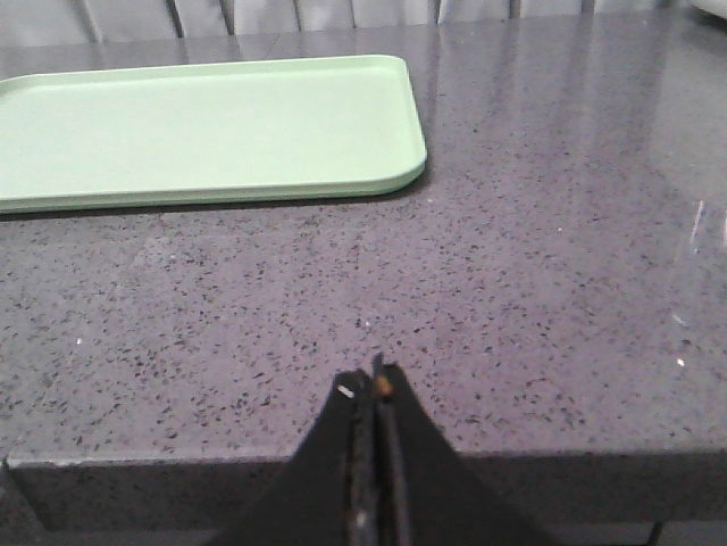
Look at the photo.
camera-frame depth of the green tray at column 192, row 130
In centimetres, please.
40.9 cm
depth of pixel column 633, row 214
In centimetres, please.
28.0 cm
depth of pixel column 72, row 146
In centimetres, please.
39.4 cm
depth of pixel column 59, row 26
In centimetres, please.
70.8 cm
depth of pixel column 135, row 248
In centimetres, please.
28.1 cm
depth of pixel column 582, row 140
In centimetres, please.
36.2 cm
